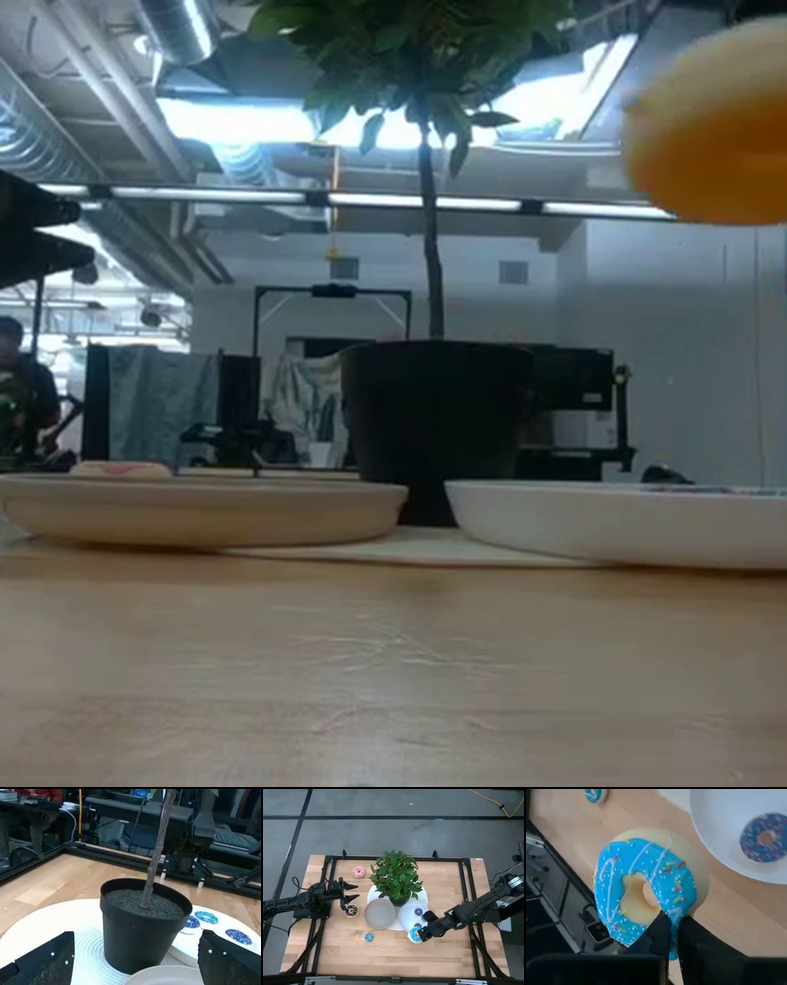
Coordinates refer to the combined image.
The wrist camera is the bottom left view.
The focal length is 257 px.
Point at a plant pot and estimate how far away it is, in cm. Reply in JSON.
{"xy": [144, 924], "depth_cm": 29.0}
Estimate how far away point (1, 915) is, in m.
0.424
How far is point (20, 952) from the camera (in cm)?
34.2
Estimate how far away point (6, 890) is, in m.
0.508
